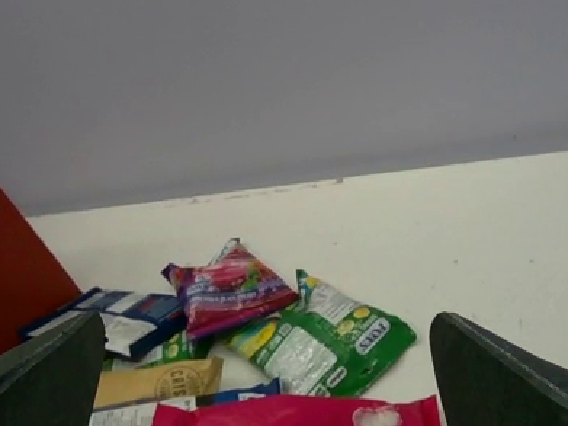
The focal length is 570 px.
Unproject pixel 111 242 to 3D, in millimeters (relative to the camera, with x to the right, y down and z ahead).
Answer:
(-267, 45, 876)

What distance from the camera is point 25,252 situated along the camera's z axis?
0.67 m

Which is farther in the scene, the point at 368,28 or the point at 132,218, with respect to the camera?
the point at 132,218

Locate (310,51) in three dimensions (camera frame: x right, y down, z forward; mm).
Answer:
(33, -204, 747)

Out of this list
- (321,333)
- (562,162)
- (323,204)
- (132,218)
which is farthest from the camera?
(132,218)

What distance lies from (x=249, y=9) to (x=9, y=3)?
349 mm

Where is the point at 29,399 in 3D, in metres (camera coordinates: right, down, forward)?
(-0.046, 0.034, 0.100)

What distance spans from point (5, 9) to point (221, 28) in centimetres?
32.0

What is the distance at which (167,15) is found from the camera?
76.0 cm

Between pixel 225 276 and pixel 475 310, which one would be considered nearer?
pixel 475 310

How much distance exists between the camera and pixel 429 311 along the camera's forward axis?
57.7 centimetres

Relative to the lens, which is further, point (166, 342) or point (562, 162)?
point (562, 162)

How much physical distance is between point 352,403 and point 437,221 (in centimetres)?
30.3

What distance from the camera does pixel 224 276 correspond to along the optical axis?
2.076ft

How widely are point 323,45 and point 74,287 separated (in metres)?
0.45

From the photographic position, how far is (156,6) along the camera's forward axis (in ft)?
2.48

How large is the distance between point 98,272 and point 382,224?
0.41 m

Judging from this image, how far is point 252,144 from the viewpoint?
0.86 metres

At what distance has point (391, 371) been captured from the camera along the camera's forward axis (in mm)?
532

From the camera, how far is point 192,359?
1.749 feet

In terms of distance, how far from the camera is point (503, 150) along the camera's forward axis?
761 mm

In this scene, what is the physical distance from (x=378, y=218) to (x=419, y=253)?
89 mm

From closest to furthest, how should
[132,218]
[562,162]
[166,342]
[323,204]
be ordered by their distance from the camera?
1. [166,342]
2. [562,162]
3. [323,204]
4. [132,218]
